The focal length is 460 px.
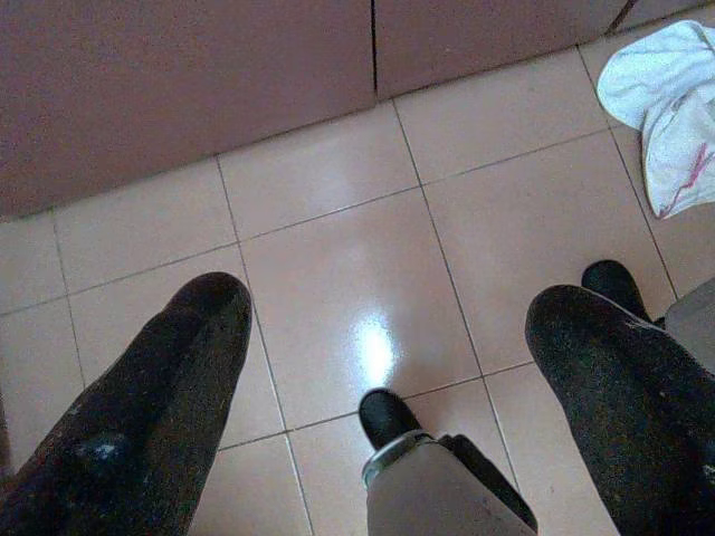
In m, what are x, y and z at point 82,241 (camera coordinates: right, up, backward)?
(-0.445, 0.038, -0.712)

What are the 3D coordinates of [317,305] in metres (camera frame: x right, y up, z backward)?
(-0.064, -0.059, -0.670)

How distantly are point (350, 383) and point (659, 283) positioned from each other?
1.538 feet

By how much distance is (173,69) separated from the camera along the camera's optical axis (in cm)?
46.7

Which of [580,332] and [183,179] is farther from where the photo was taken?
[183,179]

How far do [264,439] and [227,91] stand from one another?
48.1 centimetres

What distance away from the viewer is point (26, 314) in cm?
71.0

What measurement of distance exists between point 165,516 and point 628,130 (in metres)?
0.79

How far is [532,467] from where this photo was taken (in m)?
0.62

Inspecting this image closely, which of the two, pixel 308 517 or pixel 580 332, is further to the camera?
pixel 308 517

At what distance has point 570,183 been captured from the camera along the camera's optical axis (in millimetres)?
666

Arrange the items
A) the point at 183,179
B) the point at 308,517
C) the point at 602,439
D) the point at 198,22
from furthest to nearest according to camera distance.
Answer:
the point at 183,179 > the point at 308,517 > the point at 198,22 > the point at 602,439

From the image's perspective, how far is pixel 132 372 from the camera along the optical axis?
6.4 cm

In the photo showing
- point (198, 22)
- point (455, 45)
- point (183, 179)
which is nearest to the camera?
point (198, 22)

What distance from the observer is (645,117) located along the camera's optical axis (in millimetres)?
675

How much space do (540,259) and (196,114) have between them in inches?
20.36

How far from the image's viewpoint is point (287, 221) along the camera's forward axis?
0.69 m

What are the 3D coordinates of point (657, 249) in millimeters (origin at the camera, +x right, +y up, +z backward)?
(428, 23, -645)

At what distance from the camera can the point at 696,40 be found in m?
0.66

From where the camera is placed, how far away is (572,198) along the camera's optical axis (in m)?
0.67

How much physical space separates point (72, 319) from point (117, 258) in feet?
0.39

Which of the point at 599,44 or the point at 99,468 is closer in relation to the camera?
the point at 99,468

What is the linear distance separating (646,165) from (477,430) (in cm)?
46.3
